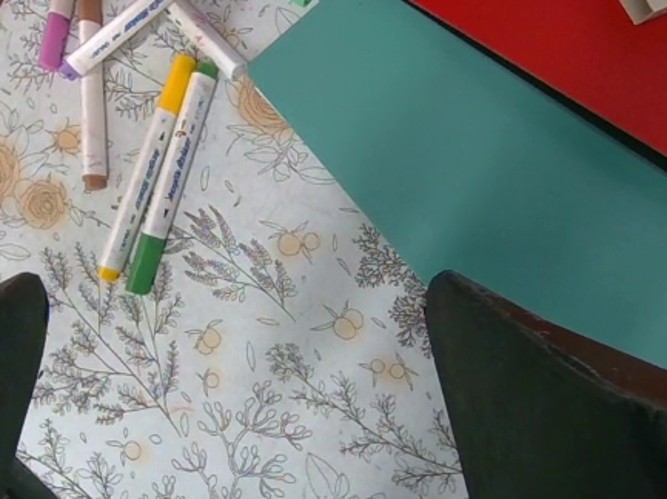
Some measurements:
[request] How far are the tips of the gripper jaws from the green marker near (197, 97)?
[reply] 20.6 cm.
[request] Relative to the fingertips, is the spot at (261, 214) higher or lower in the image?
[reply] Higher.
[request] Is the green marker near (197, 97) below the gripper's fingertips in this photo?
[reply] No.
